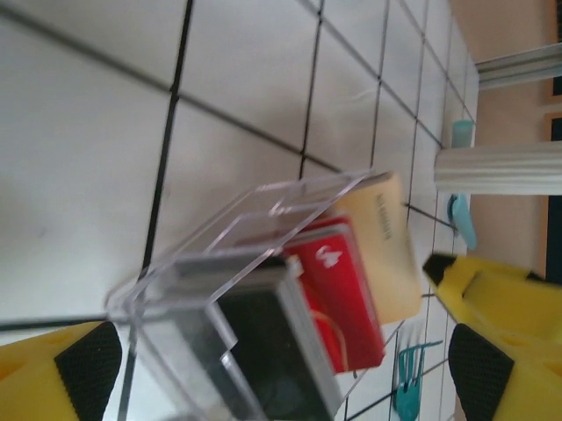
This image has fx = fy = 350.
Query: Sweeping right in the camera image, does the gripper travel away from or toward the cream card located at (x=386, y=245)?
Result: toward
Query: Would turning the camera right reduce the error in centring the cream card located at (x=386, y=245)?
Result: yes
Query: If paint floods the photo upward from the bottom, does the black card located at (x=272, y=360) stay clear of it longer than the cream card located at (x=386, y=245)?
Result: no
